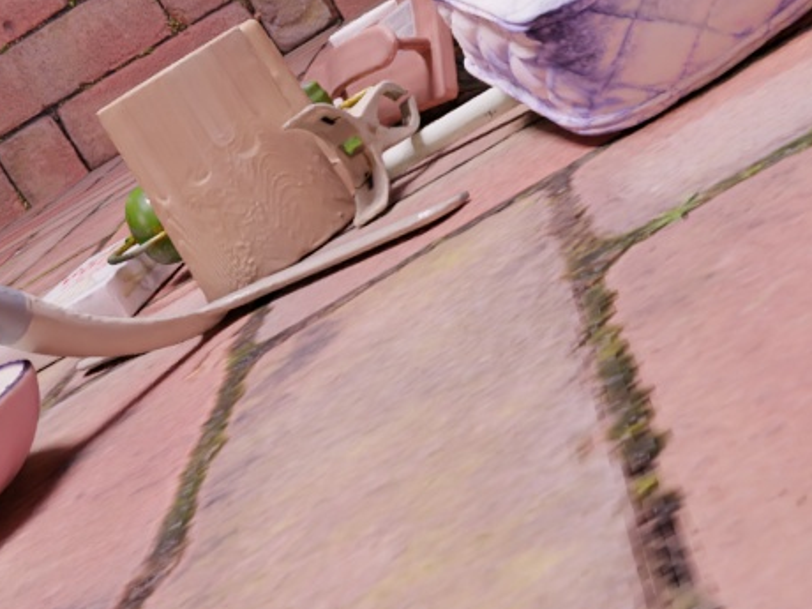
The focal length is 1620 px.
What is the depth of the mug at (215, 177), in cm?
77.1
